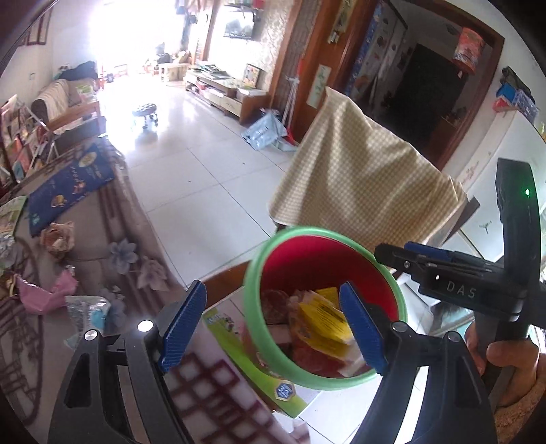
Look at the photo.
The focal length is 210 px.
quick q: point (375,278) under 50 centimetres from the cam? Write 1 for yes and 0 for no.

1

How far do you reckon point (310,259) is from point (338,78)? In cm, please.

about 194.3 centimetres

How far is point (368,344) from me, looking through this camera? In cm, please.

about 7.5 centimetres

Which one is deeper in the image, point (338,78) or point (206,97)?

point (206,97)

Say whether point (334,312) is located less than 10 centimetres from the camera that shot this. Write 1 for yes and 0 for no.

0

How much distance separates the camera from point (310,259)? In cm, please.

about 37.4 centimetres

